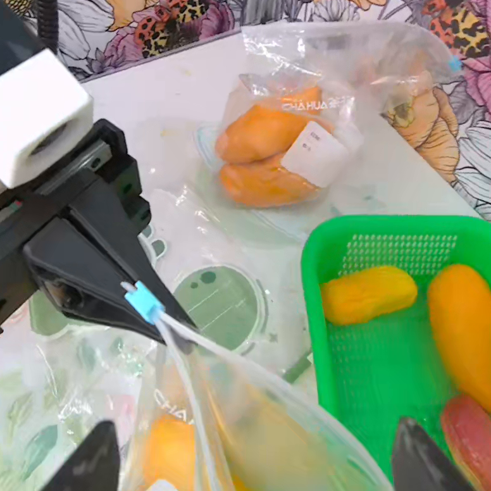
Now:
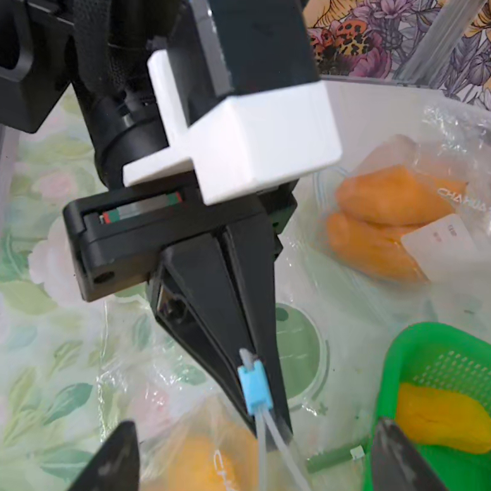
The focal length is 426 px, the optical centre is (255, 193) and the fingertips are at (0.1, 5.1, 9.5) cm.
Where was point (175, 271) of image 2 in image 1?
[41, 261]
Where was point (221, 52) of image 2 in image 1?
out of view
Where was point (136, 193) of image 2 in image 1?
out of view
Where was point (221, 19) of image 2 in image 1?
out of view
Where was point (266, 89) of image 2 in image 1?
out of view
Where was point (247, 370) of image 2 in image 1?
[132, 292]
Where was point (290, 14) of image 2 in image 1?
out of view
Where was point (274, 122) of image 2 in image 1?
[16, 96]
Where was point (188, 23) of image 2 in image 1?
out of view
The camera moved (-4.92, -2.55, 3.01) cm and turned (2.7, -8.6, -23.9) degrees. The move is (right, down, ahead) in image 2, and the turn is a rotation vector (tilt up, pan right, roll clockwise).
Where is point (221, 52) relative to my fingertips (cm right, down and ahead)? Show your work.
In image 1: out of view, so can't triangulate
Depth by eye ≈ 9.6 cm
Right of the camera ≈ -0.8 cm
Down from the camera ≈ -3.0 cm
Offset = (right, down, depth) - fingertips = (-0.8, -3.0, 9.6) - (0.1, 5.1, 9.5) = (-0.9, -8.1, 0.1) cm
If I closed now, would that point be between the fingertips? no
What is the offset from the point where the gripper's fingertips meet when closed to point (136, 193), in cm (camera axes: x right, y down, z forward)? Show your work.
In image 1: out of view, so can't triangulate
Depth by eye ≈ 16.6 cm
Right of the camera = (x - centre x) * depth / focal length = (136 - 255) * 16.6 / 426 = -4.6 cm
Down from the camera = (y - centre y) * depth / focal length = (193 - 193) * 16.6 / 426 = 0.0 cm
Offset = (right, down, depth) - fingertips = (-4.6, 0.0, 16.6) - (0.1, 5.1, 9.5) = (-4.7, -5.1, 7.1) cm
If I closed now, would that point be between the fingertips? no
